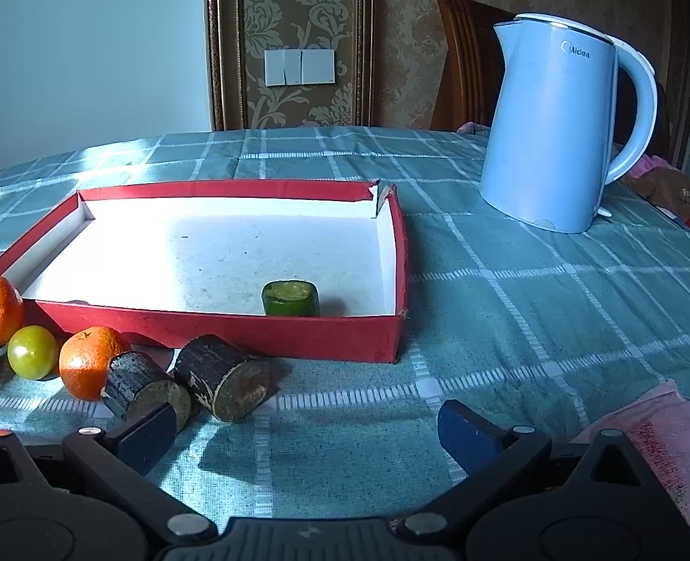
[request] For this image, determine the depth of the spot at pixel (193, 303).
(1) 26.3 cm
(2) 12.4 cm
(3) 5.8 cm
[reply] (1) 26.3 cm
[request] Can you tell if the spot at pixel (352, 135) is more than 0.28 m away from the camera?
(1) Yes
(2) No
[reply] (1) Yes
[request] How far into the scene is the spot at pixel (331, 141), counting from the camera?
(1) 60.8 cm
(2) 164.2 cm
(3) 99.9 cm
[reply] (1) 60.8 cm
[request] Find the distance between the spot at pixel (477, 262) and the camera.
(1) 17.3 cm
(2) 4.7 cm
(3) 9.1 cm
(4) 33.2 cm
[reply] (4) 33.2 cm
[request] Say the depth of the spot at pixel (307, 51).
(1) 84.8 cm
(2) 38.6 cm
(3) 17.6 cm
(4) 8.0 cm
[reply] (1) 84.8 cm
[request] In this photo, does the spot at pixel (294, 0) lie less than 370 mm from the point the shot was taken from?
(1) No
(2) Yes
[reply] (1) No
